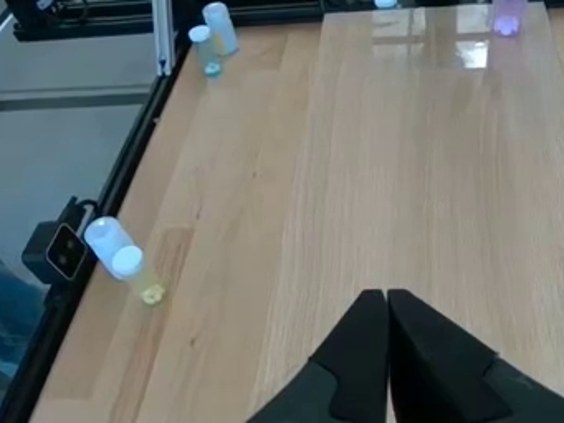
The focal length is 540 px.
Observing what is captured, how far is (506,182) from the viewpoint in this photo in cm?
33.3

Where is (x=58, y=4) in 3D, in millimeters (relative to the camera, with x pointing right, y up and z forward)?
(-341, 320, 876)

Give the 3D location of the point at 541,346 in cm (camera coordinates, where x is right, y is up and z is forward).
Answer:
(13.3, -6.9, 26.0)

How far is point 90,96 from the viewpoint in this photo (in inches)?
94.29

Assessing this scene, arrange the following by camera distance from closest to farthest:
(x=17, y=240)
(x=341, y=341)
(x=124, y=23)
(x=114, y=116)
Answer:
(x=341, y=341) < (x=124, y=23) < (x=17, y=240) < (x=114, y=116)

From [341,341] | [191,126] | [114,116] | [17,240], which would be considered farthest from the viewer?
[114,116]

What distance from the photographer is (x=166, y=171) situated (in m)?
0.631

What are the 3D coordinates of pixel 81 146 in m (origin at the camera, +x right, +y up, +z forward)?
(-0.764, 0.251, 2.180)

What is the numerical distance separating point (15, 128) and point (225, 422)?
7.391ft

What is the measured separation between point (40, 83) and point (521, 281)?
103.53 inches

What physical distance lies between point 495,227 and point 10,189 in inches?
82.68

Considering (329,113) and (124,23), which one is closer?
(329,113)

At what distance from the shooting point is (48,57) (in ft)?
8.806

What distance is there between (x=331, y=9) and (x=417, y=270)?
54.2 cm

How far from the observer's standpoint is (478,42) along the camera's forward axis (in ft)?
1.412

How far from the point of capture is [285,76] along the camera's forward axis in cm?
70.0

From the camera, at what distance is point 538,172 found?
332mm

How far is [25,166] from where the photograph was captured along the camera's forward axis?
217.0 centimetres

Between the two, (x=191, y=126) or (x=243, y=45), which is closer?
(x=191, y=126)

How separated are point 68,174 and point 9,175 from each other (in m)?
0.248

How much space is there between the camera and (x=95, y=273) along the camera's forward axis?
1.818ft

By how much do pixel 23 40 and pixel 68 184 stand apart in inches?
47.77

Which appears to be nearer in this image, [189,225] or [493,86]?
[493,86]
